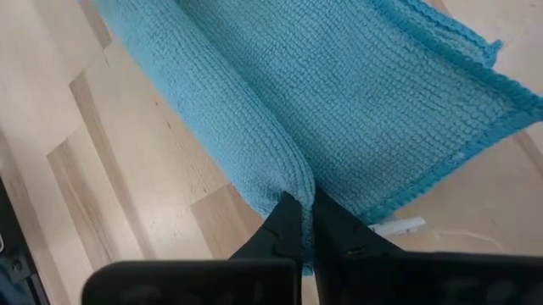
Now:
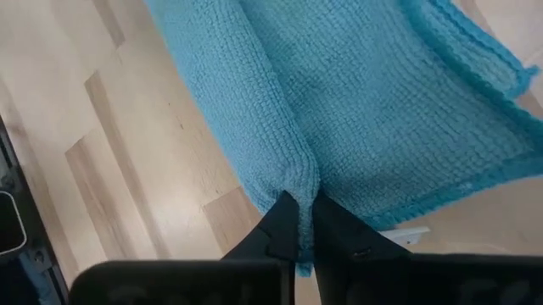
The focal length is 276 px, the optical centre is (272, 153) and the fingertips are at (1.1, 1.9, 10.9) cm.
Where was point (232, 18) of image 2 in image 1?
[194, 41]
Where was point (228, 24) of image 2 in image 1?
[192, 47]
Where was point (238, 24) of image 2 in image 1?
[201, 45]
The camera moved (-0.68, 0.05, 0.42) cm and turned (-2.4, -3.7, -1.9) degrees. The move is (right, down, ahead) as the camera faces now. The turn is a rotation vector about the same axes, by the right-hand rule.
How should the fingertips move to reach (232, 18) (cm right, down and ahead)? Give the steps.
Match in image 1: (194, 41)
Lens distortion: small
With the camera's turn undone = (194, 41) rotated by (2.4, 3.7, 1.9) degrees = (216, 27)
Shift in x = 216 - 232 = -16 px
Pixels from centre = 216 - 272 = -56 px
Depth = (focal length × move right - pixels from centre × move ahead) / shift = (276 × (-0.68) - (-56) × 0.42) / (-16) = (-187.68 - (-23.52)) / (-16) = -164.16 / (-16) = 10.3 cm
Right of the camera = (x - centre x) × depth / focal length = (232 - 272) × 10.3 / 276 = -1.5 cm
Down from the camera = (y - centre y) × depth / focal length = (18 - 153) × 10.3 / 276 = -5.0 cm
Offset = (right, down, depth) - fingertips = (-1.5, -5.0, 10.3) - (1.1, 1.9, 10.9) = (-2.6, -6.9, -0.6) cm
Between the fingers? no
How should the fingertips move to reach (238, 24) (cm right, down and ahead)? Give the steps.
Match in image 1: (201, 45)
Lens distortion: small
With the camera's turn undone = (201, 45) rotated by (2.4, 3.7, 1.9) degrees = (222, 31)
Shift in x = 222 - 238 = -16 px
Pixels from centre = 222 - 272 = -50 px
Depth = (focal length × move right - pixels from centre × move ahead) / shift = (276 × (-0.68) - (-50) × 0.42) / (-16) = (-187.68 - (-21)) / (-16) = -166.68 / (-16) = 10.4 cm
Right of the camera = (x - centre x) × depth / focal length = (238 - 272) × 10.4 / 276 = -1.3 cm
Down from the camera = (y - centre y) × depth / focal length = (24 - 153) × 10.4 / 276 = -4.9 cm
Offset = (right, down, depth) - fingertips = (-1.3, -4.9, 10.4) - (1.1, 1.9, 10.9) = (-2.4, -6.8, -0.5) cm
Between the fingers? no
